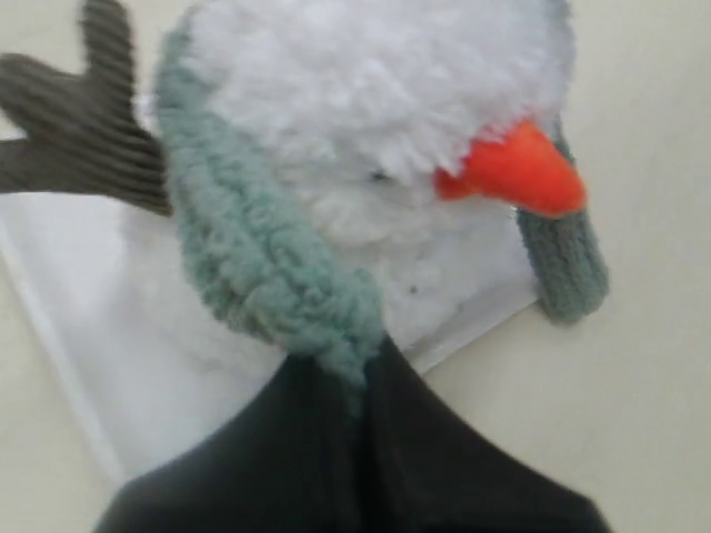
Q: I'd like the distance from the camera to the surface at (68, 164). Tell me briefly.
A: Estimated at 12.8 centimetres.
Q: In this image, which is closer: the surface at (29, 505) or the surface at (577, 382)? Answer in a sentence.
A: The surface at (29, 505) is in front.
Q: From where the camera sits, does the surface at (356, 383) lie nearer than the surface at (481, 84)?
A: Yep
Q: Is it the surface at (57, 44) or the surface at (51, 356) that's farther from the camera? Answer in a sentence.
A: The surface at (57, 44) sits farther back.
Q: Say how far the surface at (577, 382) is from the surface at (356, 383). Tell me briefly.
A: Around 21.1 centimetres, point to point.
